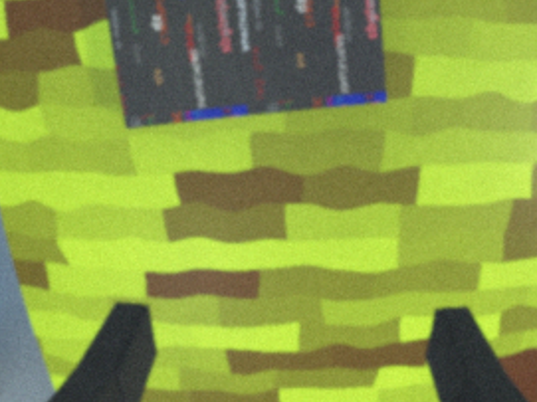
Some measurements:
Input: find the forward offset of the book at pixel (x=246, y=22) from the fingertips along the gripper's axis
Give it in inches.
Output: I'd say 10.6 inches.
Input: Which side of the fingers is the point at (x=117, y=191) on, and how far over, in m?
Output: For the point at (x=117, y=191): 0.166 meters left.
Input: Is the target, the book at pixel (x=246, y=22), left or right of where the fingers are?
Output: Left, no doubt.
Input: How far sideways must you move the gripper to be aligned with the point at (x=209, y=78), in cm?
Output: 6.7 centimeters left to line up with the point at (x=209, y=78).
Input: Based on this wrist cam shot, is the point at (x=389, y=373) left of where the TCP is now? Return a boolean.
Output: false
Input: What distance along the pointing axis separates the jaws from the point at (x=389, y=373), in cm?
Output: 29.7 centimeters in the pointing direction.
